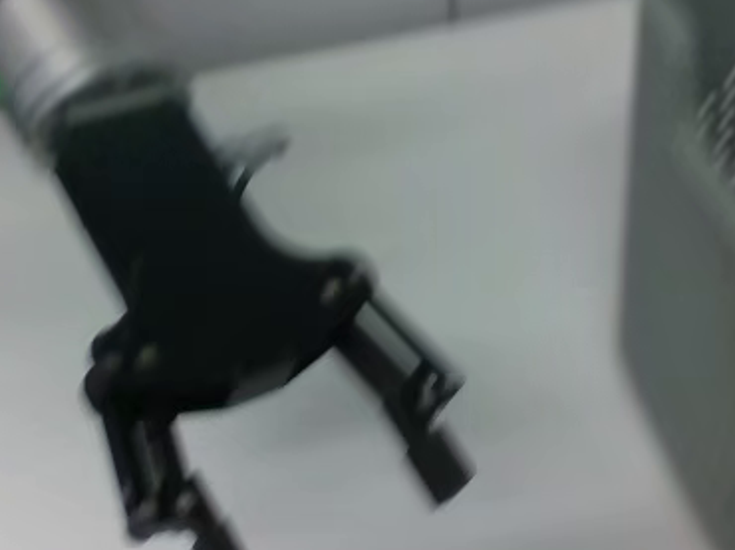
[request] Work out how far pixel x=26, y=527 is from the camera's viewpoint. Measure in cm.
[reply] 48.2 cm
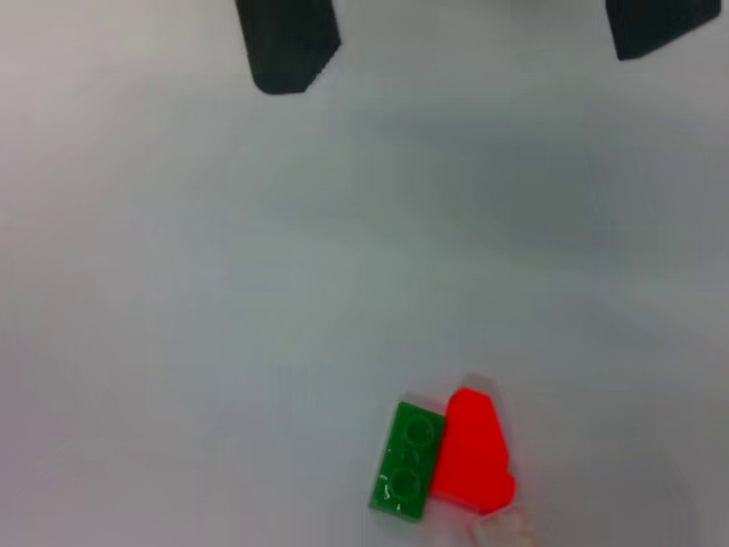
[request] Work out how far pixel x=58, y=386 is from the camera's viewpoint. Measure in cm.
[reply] 20.9 cm
